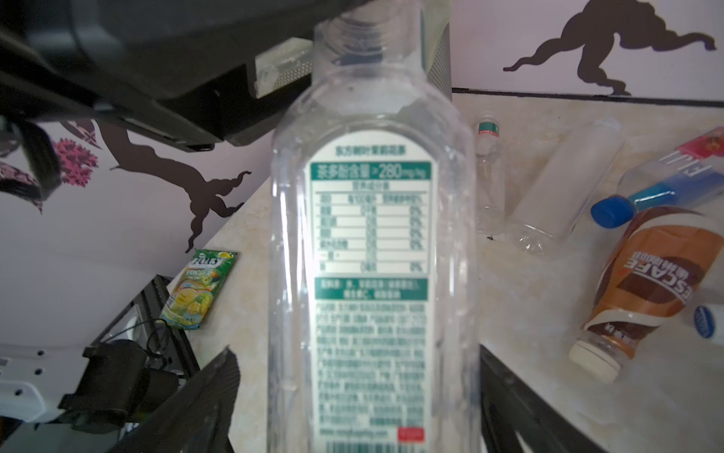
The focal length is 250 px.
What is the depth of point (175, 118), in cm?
8.4
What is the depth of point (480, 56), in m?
0.523
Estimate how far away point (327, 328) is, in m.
0.071
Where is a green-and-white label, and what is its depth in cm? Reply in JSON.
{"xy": [370, 173], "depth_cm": 6.9}
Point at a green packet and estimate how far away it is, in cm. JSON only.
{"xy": [204, 274], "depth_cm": 51.0}
